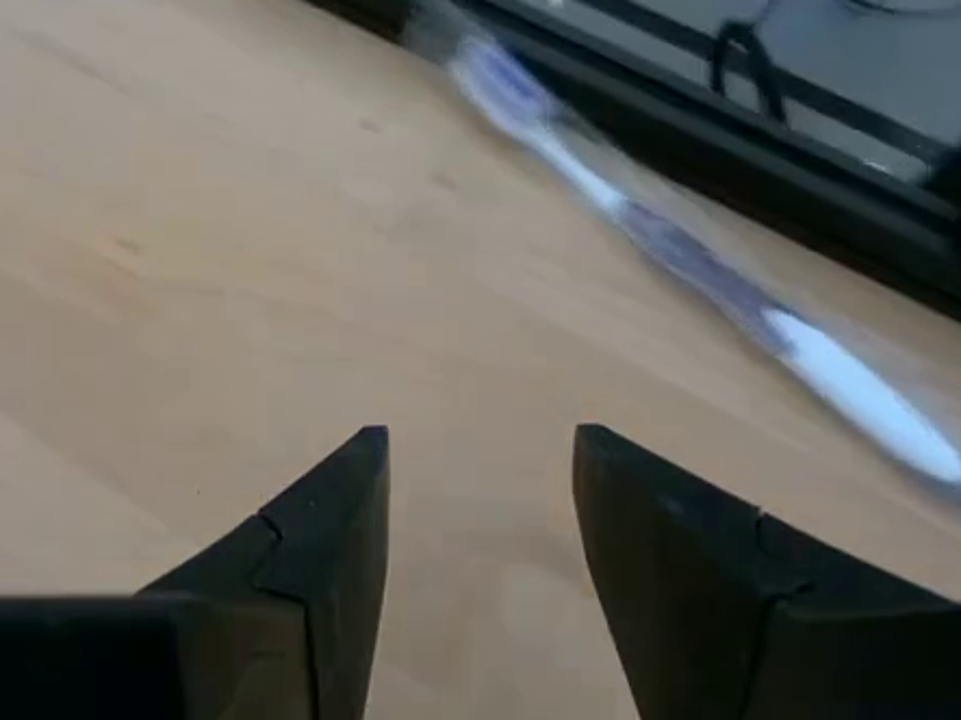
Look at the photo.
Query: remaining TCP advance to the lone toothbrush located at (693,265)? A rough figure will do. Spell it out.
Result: Four inches.
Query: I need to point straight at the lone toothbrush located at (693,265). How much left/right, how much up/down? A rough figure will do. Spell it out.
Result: Three inches to the right / zero inches up.
